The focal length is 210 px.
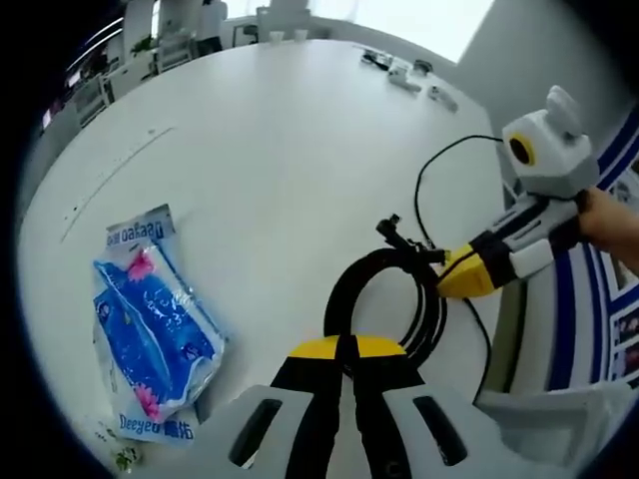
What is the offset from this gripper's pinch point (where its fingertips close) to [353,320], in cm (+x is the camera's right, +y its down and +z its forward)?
(1.4, 1.2, 4.6)

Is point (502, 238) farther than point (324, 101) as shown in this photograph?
No

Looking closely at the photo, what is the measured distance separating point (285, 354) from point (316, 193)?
0.163 metres

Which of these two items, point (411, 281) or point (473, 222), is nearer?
point (411, 281)

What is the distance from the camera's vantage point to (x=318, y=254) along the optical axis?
7.52 inches

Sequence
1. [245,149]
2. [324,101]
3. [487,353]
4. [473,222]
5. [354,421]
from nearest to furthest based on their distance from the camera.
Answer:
[354,421] < [487,353] < [245,149] < [473,222] < [324,101]

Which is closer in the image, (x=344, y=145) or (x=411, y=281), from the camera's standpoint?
(x=411, y=281)

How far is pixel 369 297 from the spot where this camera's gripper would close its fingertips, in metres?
0.066

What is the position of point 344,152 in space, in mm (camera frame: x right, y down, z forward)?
(6, -129, 270)

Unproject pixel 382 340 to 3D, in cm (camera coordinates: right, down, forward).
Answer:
(2.1, 4.7, 9.6)

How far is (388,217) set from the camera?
0.233m

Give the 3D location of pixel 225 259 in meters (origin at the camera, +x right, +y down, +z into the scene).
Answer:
(-0.102, 0.012, 0.166)

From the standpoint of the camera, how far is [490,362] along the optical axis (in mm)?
173

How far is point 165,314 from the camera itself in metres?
0.114

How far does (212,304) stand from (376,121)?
385mm

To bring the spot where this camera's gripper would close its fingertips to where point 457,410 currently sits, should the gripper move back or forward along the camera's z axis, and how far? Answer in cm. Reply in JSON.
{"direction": "back", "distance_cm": 8.1}

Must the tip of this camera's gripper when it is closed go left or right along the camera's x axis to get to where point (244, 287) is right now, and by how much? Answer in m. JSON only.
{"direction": "left", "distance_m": 0.078}

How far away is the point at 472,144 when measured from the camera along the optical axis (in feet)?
1.464

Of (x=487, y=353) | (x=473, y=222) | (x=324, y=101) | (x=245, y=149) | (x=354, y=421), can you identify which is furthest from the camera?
(x=324, y=101)

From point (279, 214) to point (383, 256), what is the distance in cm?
11.3

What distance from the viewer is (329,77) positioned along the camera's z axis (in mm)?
429

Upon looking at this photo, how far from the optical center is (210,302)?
0.146 meters

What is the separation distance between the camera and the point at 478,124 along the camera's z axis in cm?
61.1

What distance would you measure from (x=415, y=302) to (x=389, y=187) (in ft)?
0.479

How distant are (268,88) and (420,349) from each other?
50.3 cm

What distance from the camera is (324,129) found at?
28.8cm

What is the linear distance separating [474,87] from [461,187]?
189.7cm
